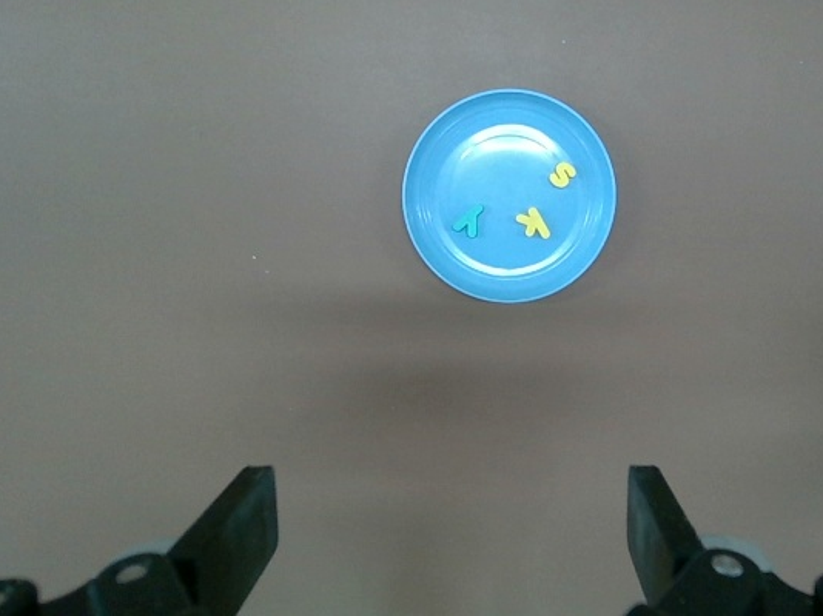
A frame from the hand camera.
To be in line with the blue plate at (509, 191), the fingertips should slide 3 centimetres to the right.
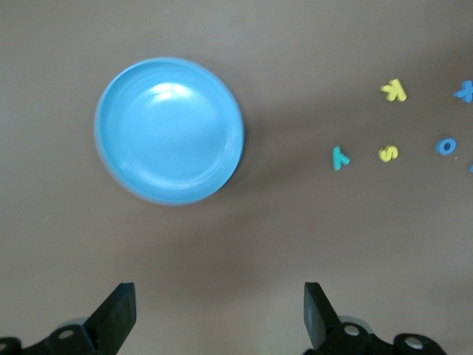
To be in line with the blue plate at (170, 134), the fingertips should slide 9 centimetres to the left.
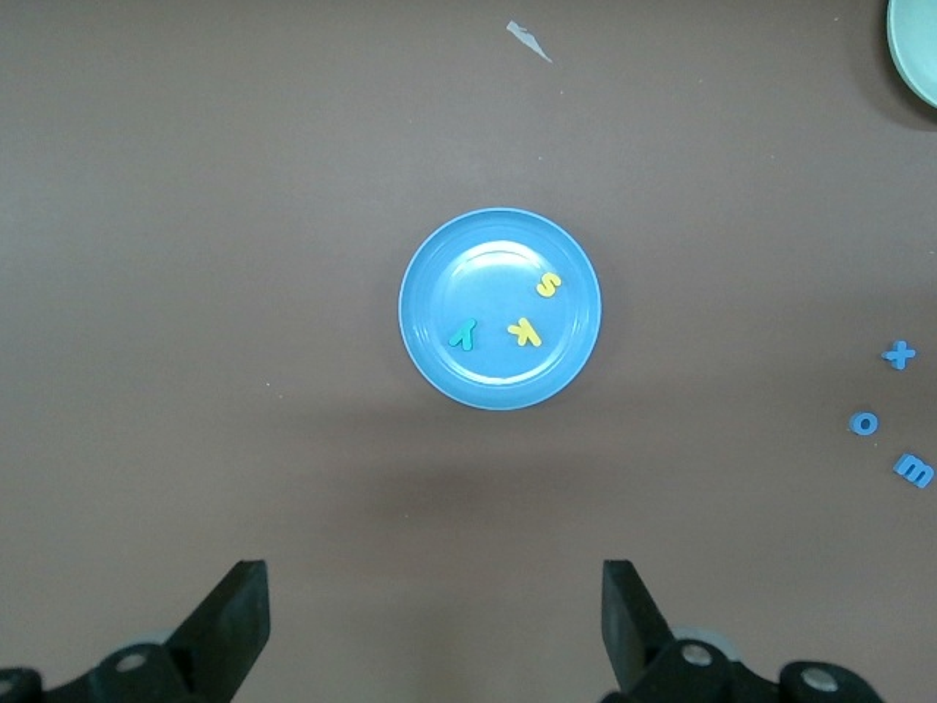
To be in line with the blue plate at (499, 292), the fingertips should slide 4 centimetres to the right.
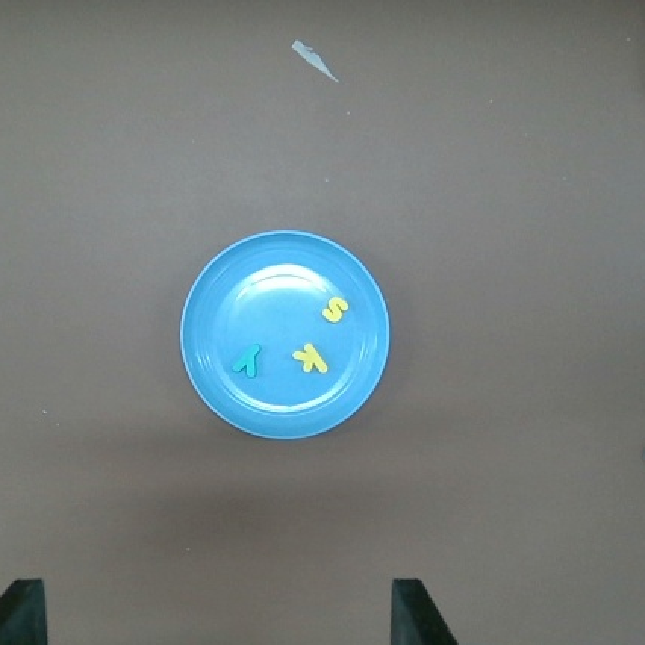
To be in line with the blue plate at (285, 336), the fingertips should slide 4 centimetres to the right.
